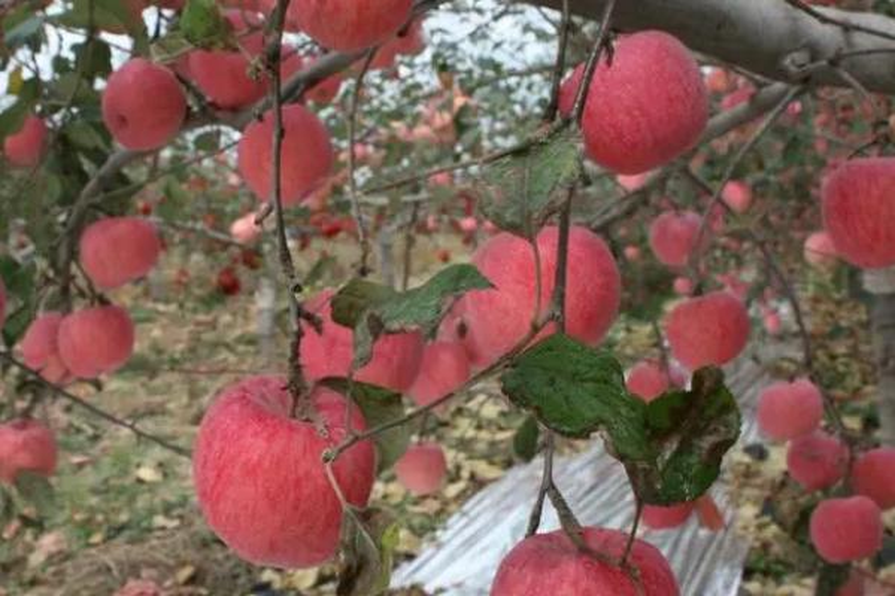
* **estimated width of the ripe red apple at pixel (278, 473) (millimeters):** 82
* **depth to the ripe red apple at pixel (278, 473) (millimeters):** 723
